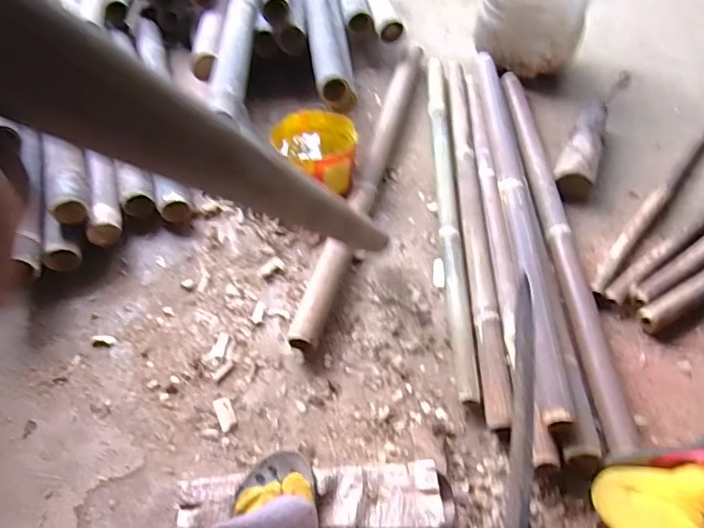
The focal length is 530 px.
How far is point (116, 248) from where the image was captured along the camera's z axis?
853mm

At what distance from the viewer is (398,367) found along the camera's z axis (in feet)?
2.481

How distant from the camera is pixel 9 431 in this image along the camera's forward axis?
0.694m

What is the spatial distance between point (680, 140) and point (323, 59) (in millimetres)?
720

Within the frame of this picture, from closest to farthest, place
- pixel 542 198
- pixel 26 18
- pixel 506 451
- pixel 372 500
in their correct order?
pixel 26 18, pixel 372 500, pixel 506 451, pixel 542 198

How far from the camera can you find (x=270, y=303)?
32.03 inches

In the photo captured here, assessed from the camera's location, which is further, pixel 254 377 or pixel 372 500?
pixel 254 377

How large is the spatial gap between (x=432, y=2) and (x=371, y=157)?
674 millimetres

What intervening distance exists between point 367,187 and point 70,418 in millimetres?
563

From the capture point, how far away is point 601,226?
92.5 centimetres

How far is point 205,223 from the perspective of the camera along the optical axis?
90.6 cm

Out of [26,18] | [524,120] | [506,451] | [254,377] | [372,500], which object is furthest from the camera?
[524,120]

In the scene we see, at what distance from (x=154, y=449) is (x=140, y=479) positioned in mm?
38

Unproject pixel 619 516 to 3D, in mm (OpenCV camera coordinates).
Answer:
(293, 277, 578)

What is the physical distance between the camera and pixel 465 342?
75.2 centimetres

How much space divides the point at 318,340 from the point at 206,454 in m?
0.207

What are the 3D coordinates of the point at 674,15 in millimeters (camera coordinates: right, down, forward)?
(843, -651, 1379)

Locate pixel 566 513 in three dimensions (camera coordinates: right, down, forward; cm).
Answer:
(25.5, 29.7, 62.7)

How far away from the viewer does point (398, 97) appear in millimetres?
1062

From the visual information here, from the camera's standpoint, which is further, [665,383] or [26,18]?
[665,383]

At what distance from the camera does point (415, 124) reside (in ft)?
3.495

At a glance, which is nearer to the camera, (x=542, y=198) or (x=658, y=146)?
(x=542, y=198)

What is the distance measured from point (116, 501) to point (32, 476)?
0.112 m
